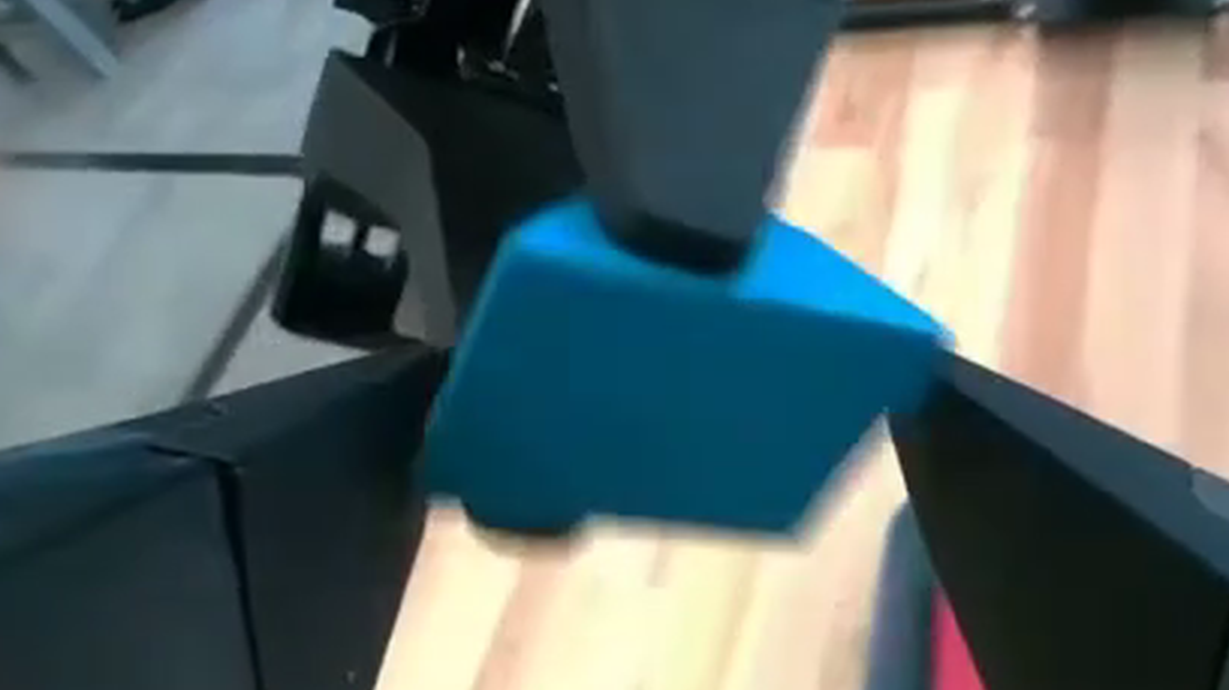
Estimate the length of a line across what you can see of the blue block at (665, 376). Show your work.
Real size: about 4.1 cm
Edges: (455, 357), (920, 400)
Apparent size = sqrt((920 - 455)^2 + (400 - 357)^2) = 467 px
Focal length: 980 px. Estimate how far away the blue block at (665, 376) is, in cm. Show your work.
Distance from the camera = focal length * real size / apparent size = 980 * 4.1 / 467 = 8.6 cm
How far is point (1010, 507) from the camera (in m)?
0.083
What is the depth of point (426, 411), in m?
0.099
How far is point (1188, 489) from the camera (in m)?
0.071
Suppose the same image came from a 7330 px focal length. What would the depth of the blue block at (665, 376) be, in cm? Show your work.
Distance from the camera = focal length * real size / apparent size = 7330 * 4.1 / 467 = 64.4 cm
